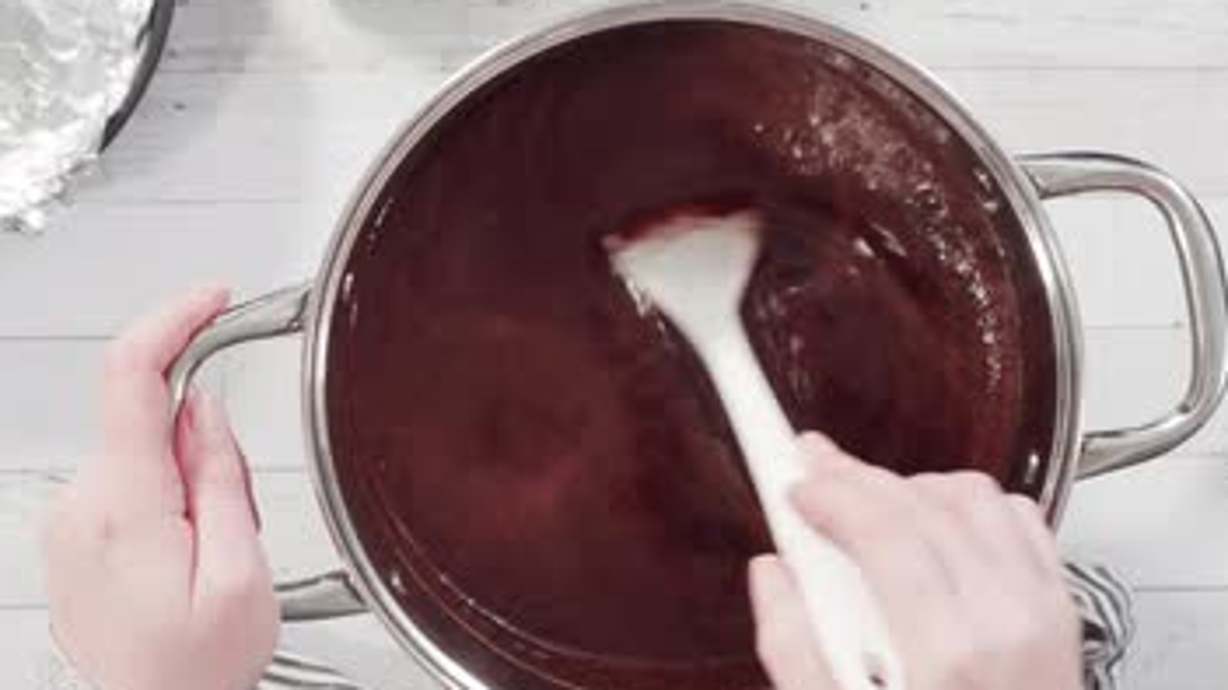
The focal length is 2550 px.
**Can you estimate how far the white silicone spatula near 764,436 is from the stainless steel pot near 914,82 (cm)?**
12.6 cm

